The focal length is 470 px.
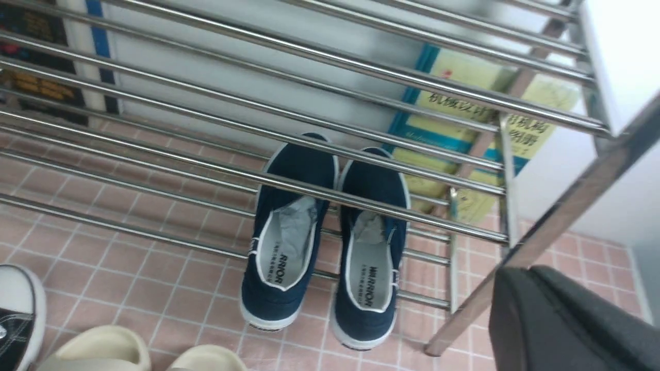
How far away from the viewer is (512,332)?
0.10 metres

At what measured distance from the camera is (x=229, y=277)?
1.971 ft

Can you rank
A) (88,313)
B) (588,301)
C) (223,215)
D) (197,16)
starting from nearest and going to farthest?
(588,301) < (197,16) < (88,313) < (223,215)

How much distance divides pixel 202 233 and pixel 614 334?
0.59m

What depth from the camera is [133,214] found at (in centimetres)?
63.5

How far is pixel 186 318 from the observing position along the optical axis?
0.56 m

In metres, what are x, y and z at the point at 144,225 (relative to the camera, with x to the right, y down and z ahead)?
(-0.249, 0.049, 0.628)

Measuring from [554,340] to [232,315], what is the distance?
530mm

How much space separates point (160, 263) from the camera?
598 mm

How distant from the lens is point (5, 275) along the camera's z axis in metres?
0.51

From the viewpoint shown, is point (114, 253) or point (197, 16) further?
point (114, 253)

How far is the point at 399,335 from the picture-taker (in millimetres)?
594

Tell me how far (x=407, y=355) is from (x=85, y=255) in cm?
42.0

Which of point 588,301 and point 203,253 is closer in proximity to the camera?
point 588,301

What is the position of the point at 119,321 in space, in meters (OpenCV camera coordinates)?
(-0.245, 0.154, 0.547)

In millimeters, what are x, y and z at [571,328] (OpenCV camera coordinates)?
(45, 26, 88)

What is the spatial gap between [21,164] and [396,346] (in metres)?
0.57

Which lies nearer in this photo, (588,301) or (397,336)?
(588,301)

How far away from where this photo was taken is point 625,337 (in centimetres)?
8.4

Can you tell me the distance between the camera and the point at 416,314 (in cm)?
61.4

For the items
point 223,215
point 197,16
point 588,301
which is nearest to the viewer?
point 588,301

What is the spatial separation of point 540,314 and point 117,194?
0.65 metres

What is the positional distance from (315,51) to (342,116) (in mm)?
287
